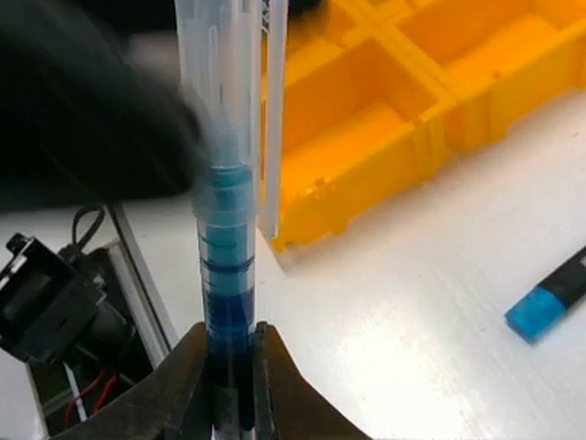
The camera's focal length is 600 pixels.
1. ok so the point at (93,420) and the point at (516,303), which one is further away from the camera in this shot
The point at (516,303).
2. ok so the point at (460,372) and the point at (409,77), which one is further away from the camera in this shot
The point at (409,77).
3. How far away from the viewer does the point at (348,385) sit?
~45.1 centimetres.
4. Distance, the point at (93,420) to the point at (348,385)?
~38.7 centimetres.
